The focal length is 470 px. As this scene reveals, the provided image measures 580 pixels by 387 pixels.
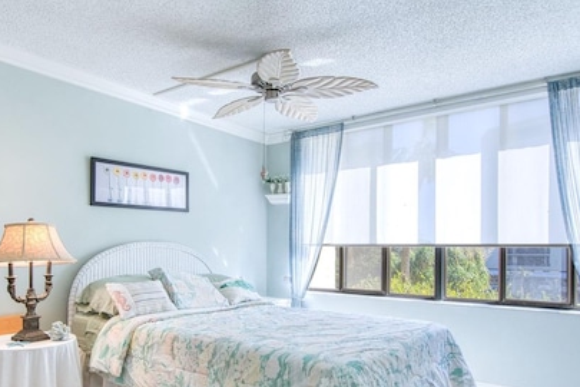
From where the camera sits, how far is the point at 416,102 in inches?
190

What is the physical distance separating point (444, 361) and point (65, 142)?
3182 millimetres

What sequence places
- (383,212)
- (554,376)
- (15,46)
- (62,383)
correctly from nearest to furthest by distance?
(62,383), (15,46), (554,376), (383,212)

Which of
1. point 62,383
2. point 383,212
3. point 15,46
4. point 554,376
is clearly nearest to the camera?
point 62,383

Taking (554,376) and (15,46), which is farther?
(554,376)

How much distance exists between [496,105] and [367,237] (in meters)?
1.66

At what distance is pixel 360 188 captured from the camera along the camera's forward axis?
5168 millimetres

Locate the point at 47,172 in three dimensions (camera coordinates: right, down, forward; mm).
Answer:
(-1851, -165, 3424)

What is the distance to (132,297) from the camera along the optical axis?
326cm

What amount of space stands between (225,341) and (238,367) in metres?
0.20

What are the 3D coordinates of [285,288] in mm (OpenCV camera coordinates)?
(-62, 1143, 5604)

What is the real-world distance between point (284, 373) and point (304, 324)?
0.92 meters

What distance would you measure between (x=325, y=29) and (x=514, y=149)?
217 centimetres

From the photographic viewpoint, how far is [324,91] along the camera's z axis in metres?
3.14

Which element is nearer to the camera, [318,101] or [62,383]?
[62,383]

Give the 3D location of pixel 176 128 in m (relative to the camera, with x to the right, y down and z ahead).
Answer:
(-1.13, -0.65, 4.66)

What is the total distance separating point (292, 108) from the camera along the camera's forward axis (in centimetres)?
350

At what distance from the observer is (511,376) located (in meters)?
4.20

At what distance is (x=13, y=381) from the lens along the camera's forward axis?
2.34m

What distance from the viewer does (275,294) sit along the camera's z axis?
5.70m

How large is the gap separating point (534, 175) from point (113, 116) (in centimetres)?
358

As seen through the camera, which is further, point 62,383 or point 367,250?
point 367,250

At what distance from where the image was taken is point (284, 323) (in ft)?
10.5
